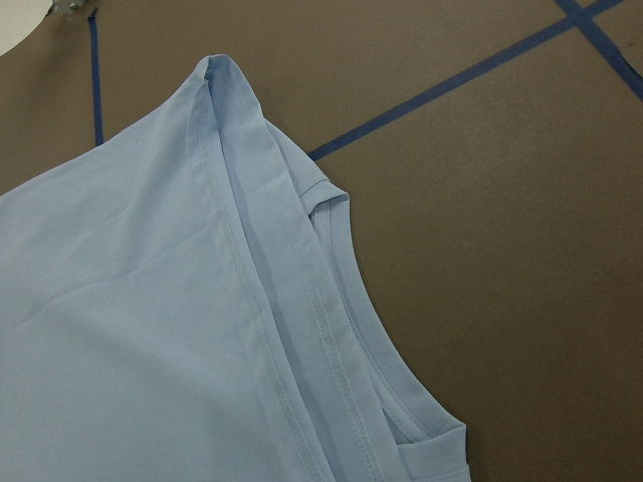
How much distance separates the camera from the point at (120,221)?
Answer: 39.9 cm
How much distance separates the camera from the point at (368,224)?
Answer: 30.6 cm
How much distance separates the camera from the point at (478,265)?
Answer: 26.8 cm
How much distance separates the camera from the point at (411,288)?
Answer: 27.8 cm
How much distance separates the camera from the point at (499,247)?
Answer: 26.7 cm
How much distance separates the camera from the point at (371,435)?
Answer: 25.4 cm
distance the point at (431,222) and the point at (120,221)
Answer: 26.6 cm
